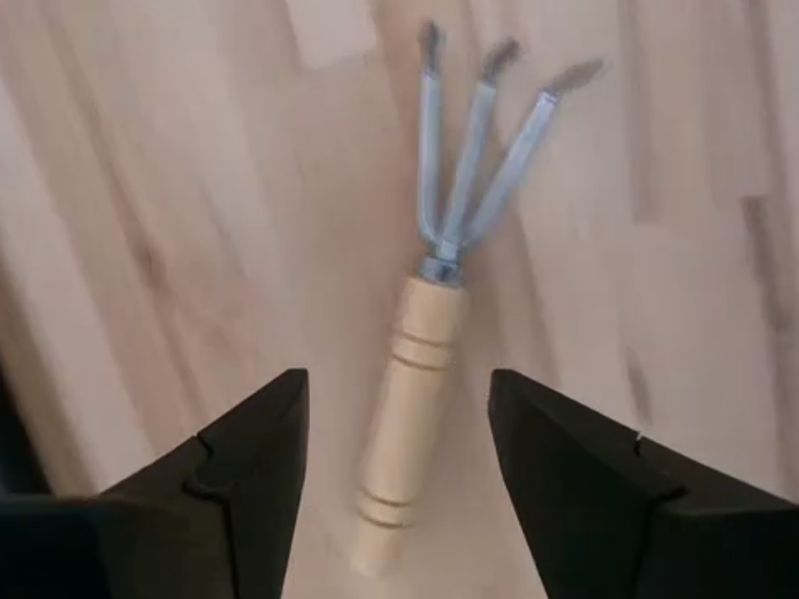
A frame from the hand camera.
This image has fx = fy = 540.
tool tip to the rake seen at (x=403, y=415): 5.4cm
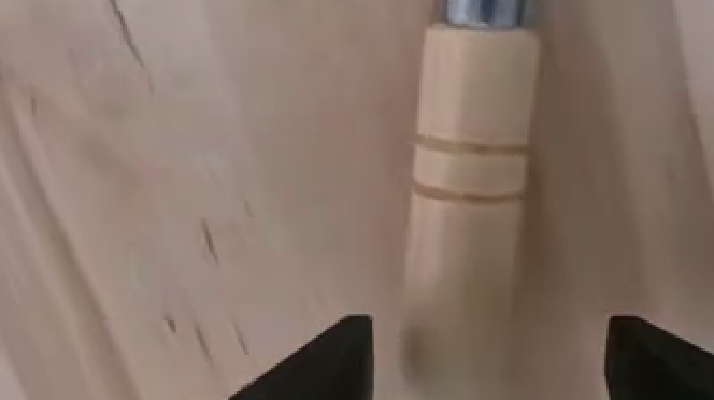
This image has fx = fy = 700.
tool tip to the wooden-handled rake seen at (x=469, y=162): 3.1cm
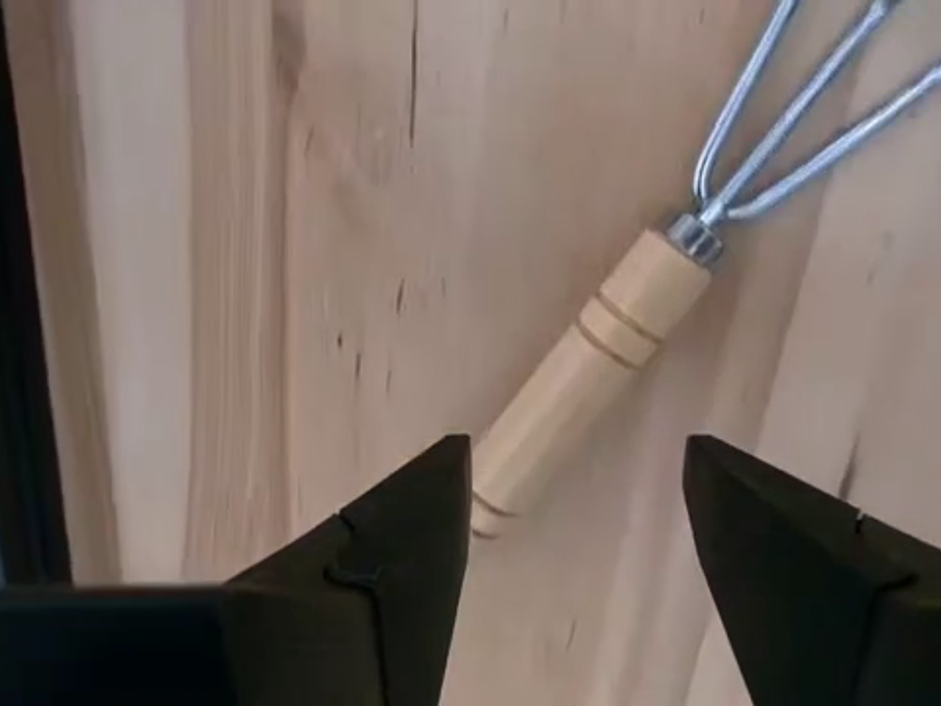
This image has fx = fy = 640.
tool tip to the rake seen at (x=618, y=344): 2.9cm
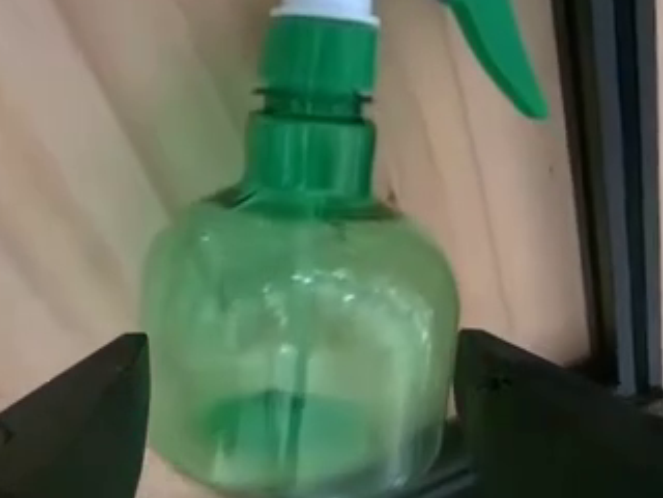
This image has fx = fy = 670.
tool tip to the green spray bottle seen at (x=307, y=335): 5.1cm
